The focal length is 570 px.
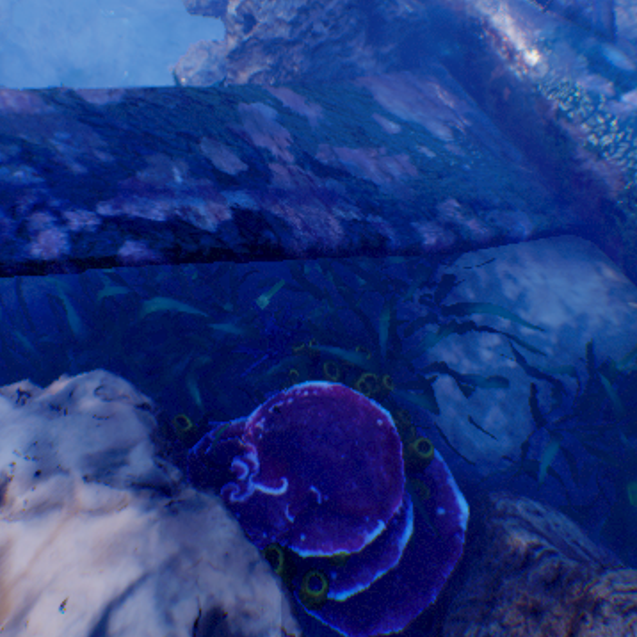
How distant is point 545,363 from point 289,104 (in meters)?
3.33

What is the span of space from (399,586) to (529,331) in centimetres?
249

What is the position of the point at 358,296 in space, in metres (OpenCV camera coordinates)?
(0.37, -0.25, 5.48)

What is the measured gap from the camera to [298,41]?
606cm

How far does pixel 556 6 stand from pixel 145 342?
5.40m

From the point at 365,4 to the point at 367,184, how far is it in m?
2.97

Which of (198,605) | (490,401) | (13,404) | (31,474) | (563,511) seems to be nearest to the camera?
(198,605)

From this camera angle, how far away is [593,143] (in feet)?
18.1

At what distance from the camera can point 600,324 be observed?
17.9 ft

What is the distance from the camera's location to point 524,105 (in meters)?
6.01

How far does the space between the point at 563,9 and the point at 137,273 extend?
17.1 feet

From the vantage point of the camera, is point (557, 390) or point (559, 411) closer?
point (557, 390)

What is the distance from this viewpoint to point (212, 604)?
253 cm

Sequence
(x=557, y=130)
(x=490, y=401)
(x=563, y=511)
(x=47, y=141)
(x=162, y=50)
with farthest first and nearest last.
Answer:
(x=162, y=50)
(x=557, y=130)
(x=490, y=401)
(x=563, y=511)
(x=47, y=141)

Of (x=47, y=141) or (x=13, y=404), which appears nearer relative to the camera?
(x=47, y=141)

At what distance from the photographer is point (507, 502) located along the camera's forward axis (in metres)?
4.32

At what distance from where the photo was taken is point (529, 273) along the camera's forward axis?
5.71m

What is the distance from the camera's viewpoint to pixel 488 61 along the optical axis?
6254 mm

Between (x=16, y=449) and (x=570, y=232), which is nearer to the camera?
(x=16, y=449)

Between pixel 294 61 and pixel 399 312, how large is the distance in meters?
3.19

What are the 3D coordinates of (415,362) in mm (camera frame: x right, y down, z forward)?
(824, 333, 5101)

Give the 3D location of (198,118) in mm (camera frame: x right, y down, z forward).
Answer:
(-991, -1657, 4435)

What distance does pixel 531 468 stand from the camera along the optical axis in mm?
4696
